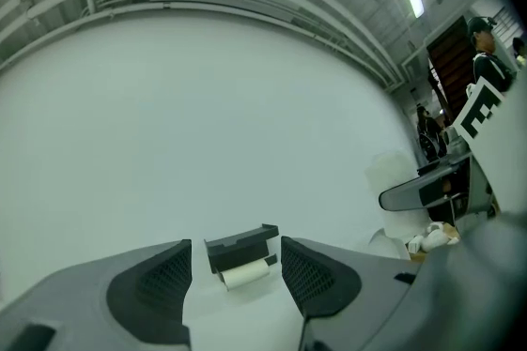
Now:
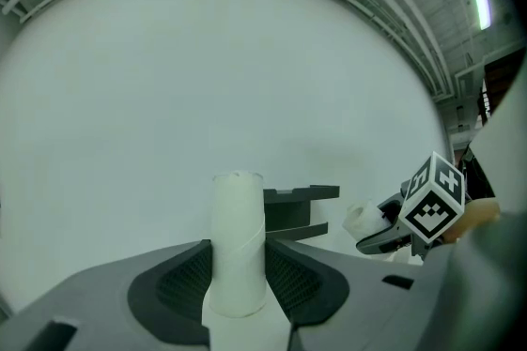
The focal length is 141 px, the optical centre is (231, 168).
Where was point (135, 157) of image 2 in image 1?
[122, 230]
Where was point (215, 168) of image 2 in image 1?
[183, 230]
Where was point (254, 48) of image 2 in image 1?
[200, 117]
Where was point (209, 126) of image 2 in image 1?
[172, 198]
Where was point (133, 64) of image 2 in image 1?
[104, 149]
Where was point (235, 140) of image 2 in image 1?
[194, 205]
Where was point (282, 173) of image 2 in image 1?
[235, 221]
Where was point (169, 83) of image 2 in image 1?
[136, 167]
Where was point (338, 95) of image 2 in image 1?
[278, 138]
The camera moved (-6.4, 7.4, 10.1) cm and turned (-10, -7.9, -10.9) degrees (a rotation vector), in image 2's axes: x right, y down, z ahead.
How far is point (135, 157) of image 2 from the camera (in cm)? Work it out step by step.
In image 1: (122, 230)
Lens distortion: too large to triangulate
Depth by eye ≈ 24.7 cm
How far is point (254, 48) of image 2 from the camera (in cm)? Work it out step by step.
In image 1: (200, 117)
Lens distortion: too large to triangulate
Depth by eye ≈ 31.3 cm
